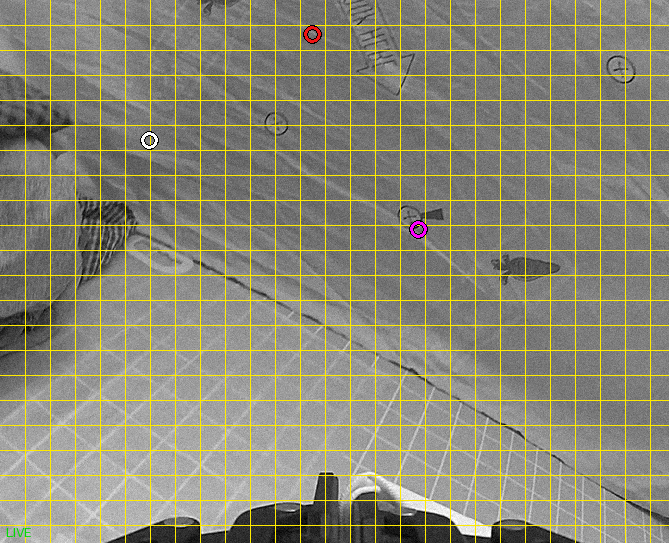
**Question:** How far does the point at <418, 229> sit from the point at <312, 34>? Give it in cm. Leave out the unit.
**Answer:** 25.2

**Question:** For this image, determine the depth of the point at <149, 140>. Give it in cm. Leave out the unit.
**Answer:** 59.3

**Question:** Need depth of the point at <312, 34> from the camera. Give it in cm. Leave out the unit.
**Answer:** 51.5

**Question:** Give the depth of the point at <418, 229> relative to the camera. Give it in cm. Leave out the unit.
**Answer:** 55.9

